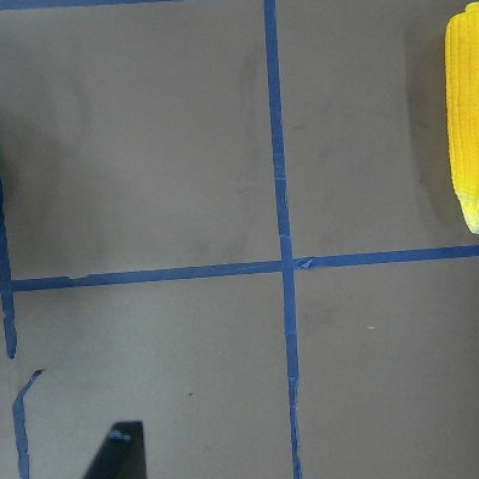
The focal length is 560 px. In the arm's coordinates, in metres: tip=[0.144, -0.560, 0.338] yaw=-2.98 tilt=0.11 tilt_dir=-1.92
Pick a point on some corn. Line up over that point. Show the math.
Corn: at (477, 33)
Going straight down, the gripper lands at: (267, 292)
Gap right in the picture ~ 0.168 m
Gap up in the picture ~ 0.207 m
Picture right, in the arm's axes = (cos(yaw), sin(yaw)) = (cos(-2.98), sin(-2.98)) = (-0.987, -0.161)
Picture up, in the arm's axes = (-sin(yaw), cos(yaw)) = (0.161, -0.987)
Move = gap right * picture right + gap up * picture up = 0.168 * (-0.987, -0.161) + 0.207 * (0.161, -0.987) = (-0.132, -0.231) m
Target = tip + move = (0.144, -0.560) + (-0.132, -0.231) = (0.012, -0.791) m
Distance to move = sqrt((-0.132)**2 + (-0.231)**2) = 0.266 m
Already lined up (within 0.02 m)? 0.266 >= 0.02, so no
